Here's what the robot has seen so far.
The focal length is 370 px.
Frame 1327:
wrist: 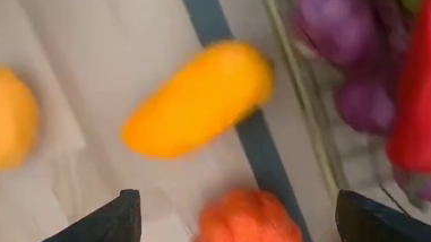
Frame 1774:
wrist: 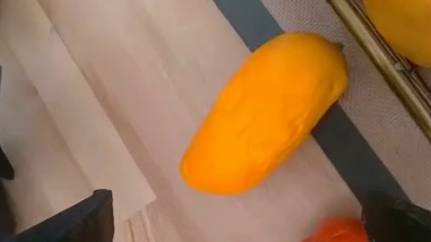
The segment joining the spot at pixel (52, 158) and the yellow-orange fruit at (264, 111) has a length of 0.203m.
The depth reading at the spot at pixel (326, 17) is 0.236m.
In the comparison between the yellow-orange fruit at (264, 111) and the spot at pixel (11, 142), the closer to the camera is the yellow-orange fruit at (264, 111).
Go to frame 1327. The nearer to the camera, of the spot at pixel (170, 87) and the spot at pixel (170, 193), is the spot at pixel (170, 87).
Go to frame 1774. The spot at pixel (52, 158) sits 0.308m from the camera.
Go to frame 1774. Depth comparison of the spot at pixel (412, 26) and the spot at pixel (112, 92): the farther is the spot at pixel (112, 92).
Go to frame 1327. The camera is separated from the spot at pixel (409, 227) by 0.079m.
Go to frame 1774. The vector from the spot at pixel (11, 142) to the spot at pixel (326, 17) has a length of 0.281m.
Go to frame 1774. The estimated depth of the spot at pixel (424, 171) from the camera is 0.216m.
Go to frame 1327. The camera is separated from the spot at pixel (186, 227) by 0.309m.
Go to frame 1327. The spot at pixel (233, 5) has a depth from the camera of 0.282m.
